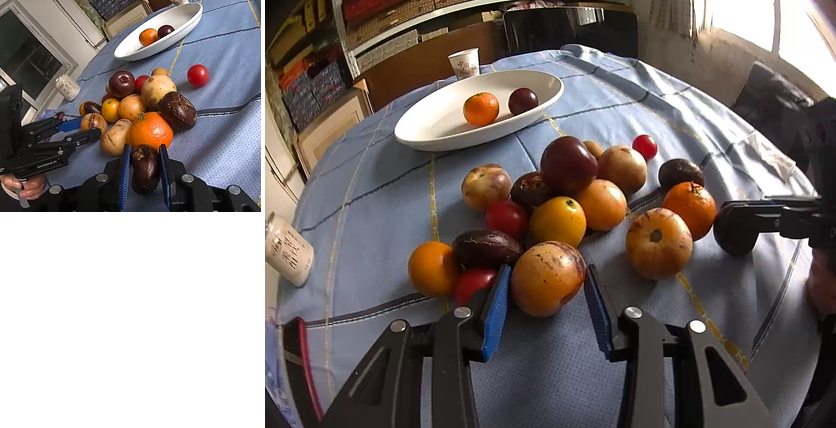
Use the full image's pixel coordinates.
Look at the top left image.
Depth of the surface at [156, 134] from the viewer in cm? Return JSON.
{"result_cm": 13.5}
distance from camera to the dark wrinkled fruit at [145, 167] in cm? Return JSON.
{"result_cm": 10.0}
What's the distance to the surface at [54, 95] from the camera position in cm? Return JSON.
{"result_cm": 137.4}
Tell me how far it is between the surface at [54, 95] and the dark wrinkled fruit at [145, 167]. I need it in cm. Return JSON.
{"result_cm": 148.4}
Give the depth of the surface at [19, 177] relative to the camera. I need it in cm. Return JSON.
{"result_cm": 14.1}
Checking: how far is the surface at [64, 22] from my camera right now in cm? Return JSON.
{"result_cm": 139.7}
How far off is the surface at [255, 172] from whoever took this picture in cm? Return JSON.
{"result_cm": 7.8}
